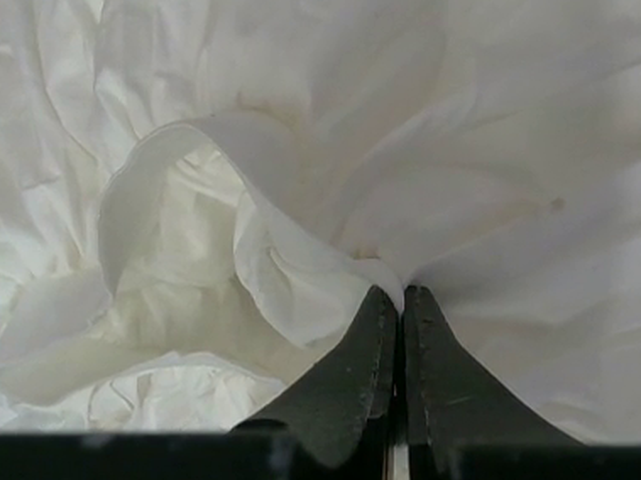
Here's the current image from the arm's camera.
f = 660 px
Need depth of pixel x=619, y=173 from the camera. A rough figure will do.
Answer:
8 in
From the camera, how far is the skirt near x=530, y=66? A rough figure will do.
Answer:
8 in
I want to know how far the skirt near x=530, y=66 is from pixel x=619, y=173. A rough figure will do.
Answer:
2 in
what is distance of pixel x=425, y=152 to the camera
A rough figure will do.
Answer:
8 in
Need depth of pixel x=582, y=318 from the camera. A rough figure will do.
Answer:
8 in
